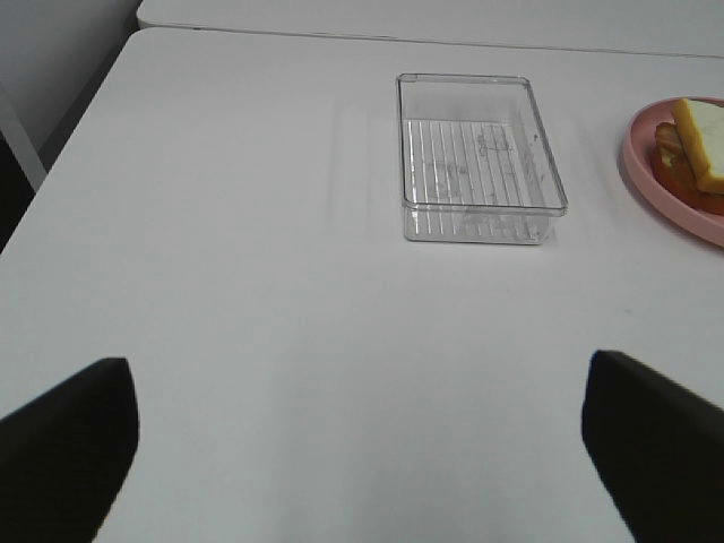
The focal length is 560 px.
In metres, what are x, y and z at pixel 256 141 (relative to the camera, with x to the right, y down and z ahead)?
(-0.103, -0.104, 0.555)

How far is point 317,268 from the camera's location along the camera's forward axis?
0.452 m

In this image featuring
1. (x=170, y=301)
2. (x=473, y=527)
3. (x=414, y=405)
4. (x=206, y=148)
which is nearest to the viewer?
(x=473, y=527)

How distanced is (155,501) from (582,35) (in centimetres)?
69.7

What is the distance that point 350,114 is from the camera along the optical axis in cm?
59.0

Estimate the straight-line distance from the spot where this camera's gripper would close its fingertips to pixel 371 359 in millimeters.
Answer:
282

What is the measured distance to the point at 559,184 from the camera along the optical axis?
461mm

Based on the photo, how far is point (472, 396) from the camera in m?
0.382

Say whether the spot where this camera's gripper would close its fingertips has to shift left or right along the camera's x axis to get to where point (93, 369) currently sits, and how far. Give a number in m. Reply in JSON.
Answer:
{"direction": "left", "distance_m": 0.051}

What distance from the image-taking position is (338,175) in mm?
528

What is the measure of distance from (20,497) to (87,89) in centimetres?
70.9

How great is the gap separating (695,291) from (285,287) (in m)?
0.327

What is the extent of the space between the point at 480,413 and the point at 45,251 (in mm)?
359

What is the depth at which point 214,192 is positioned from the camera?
1.656 feet

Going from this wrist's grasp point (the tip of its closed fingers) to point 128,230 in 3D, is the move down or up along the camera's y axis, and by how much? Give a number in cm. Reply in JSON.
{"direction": "up", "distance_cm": 4.6}

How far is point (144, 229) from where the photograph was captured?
473 millimetres

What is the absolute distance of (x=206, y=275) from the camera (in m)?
0.443

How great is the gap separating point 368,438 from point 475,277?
16.1 cm

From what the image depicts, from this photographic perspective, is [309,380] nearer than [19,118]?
Yes

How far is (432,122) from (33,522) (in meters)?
0.549

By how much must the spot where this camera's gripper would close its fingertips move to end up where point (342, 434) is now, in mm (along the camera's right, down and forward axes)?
(-11, 90, 240)

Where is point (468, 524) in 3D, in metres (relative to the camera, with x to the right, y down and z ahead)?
(0.063, 0.161, 0.327)

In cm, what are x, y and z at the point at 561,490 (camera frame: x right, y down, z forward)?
(12.3, 14.8, 34.3)

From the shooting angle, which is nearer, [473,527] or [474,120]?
[473,527]

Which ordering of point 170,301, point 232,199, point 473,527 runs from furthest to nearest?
point 232,199 → point 170,301 → point 473,527

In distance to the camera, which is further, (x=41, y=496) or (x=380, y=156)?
(x=380, y=156)

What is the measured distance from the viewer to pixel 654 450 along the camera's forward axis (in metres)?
0.097
